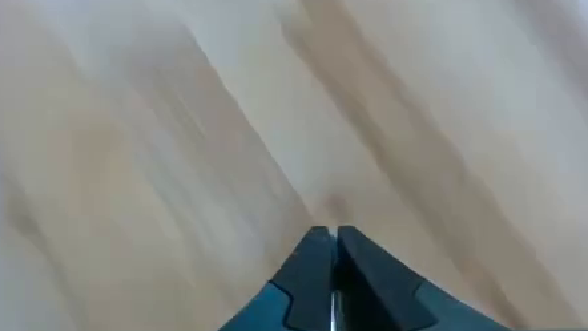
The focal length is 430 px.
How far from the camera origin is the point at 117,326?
0.156 meters

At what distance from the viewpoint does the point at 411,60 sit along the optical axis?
0.163 meters

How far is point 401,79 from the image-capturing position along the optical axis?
0.533 ft

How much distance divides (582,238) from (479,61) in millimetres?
75

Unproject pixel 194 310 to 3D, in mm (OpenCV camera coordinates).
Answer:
(-36, 53, 156)

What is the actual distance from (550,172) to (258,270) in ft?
0.372

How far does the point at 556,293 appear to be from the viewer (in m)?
0.153

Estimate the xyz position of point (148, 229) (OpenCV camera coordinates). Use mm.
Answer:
(-54, 24, 159)

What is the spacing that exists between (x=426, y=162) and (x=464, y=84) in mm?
33

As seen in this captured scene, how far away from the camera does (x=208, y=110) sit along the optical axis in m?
0.163

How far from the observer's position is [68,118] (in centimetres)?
16.4

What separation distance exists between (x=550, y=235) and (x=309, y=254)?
4.50 inches

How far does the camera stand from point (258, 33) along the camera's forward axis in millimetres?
166

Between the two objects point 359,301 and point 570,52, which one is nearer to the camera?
point 359,301

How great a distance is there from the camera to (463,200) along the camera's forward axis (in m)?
0.157

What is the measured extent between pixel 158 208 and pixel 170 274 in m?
0.025

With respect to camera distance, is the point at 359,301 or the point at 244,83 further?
the point at 244,83

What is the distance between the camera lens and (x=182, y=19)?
16.7cm

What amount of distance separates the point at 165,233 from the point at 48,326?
0.054 metres

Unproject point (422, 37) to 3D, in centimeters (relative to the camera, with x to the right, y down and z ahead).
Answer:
(4.9, -4.8, 16.4)
